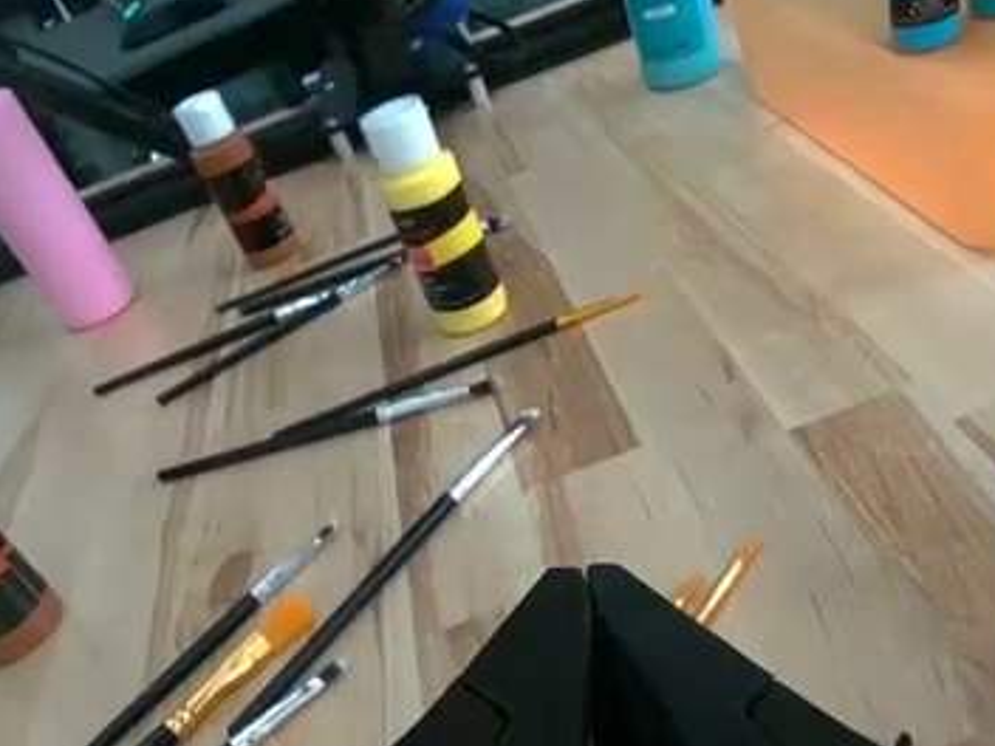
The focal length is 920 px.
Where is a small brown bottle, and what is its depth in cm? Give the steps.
Position in the image: (224, 156)
Edge pixels: (195, 98), (278, 265)
Size in pixels = √((278 − 195)² + (265 − 98)²) = 186 px
Real size ≈ 10.1 cm
Distance = focal length × real size / size in pixels = 920 × 10.1 / 186 = 50.0 cm
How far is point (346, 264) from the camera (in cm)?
51.3
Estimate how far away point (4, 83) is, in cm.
62.2
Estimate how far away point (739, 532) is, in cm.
27.2
